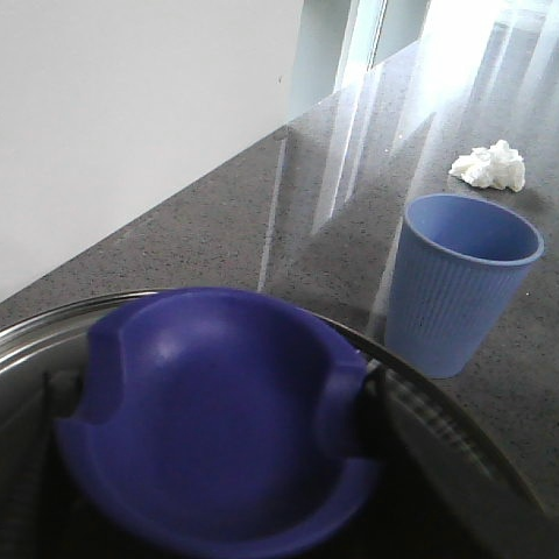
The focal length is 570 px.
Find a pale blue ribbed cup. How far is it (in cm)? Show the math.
Location: (455, 285)
Opposite edges: (399, 245), (500, 313)
Apparent size = sqrt((500 - 399)**2 + (313 - 245)**2) = 122 px
Actual size ~ 7.3 cm
Depth = focal length * actual size / apparent size = 570 * 7.3 / 122 = 34.1 cm
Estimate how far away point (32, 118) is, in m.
0.36
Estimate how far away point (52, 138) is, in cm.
38.1
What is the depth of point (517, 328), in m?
0.45
